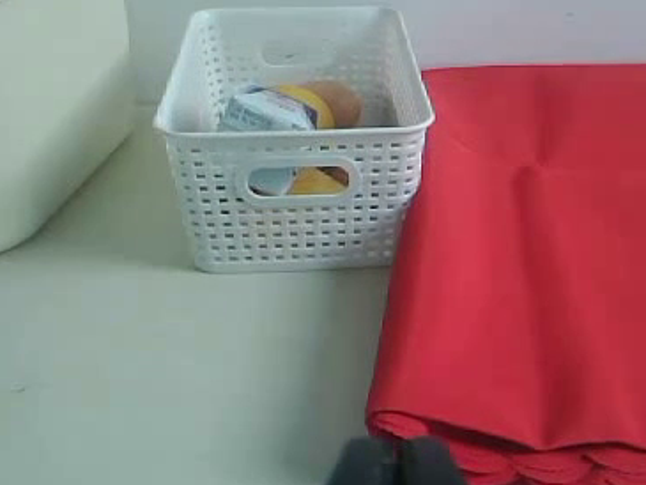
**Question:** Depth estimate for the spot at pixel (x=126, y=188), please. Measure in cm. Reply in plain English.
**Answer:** The camera sees the spot at pixel (x=126, y=188) at a depth of 57.8 centimeters.

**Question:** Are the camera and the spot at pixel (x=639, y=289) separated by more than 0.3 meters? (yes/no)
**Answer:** Yes.

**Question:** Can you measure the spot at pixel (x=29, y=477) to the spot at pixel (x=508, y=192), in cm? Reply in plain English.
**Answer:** The direct distance between the spot at pixel (x=29, y=477) and the spot at pixel (x=508, y=192) works out to 32.4 centimeters.

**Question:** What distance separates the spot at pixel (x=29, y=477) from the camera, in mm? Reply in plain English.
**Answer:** The distance between the lens and the spot at pixel (x=29, y=477) is 365 millimeters.

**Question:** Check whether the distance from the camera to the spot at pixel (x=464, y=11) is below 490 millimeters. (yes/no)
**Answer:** No.

